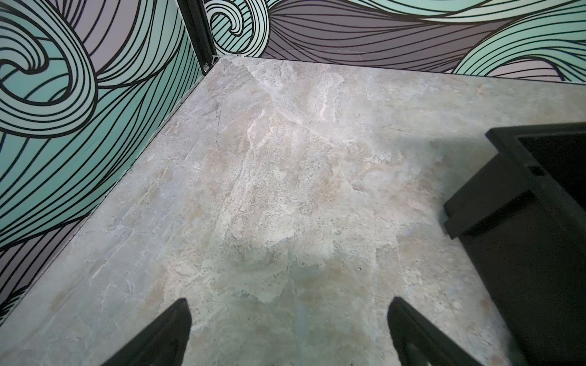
[request] how much do we translate the arm in the plane at right angles to the fingers to target the black bin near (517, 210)
[reply] right 6 inches; up 1 inch
[request] Would the black bin remain out ahead of the end effector after it moves 0.9 inches forward?
[reply] yes
